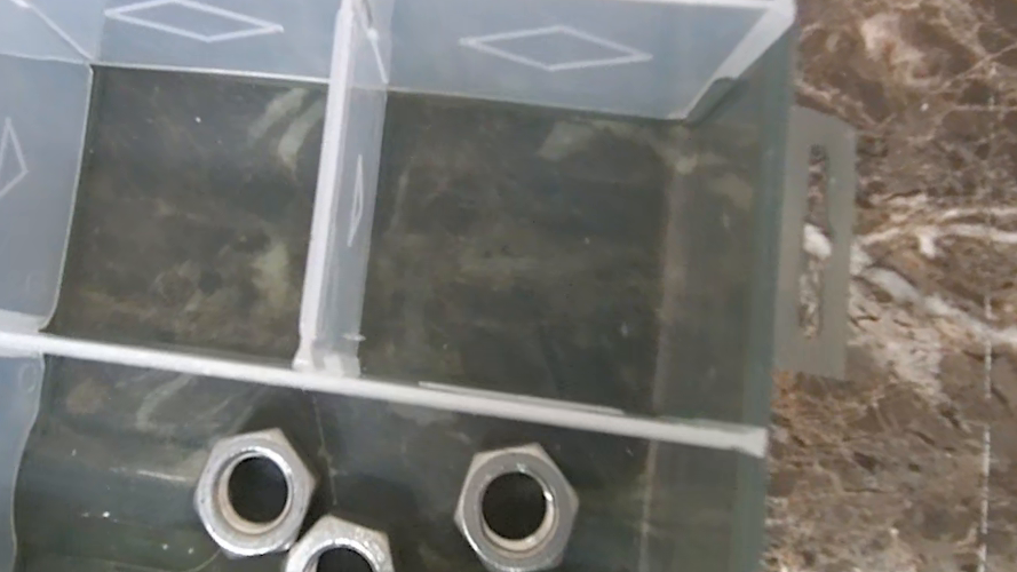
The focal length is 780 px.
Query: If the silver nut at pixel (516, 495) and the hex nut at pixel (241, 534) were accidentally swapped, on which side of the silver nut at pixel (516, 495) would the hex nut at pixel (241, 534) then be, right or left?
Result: Right.
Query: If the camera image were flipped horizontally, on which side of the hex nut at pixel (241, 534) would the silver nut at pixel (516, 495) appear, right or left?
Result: Left.
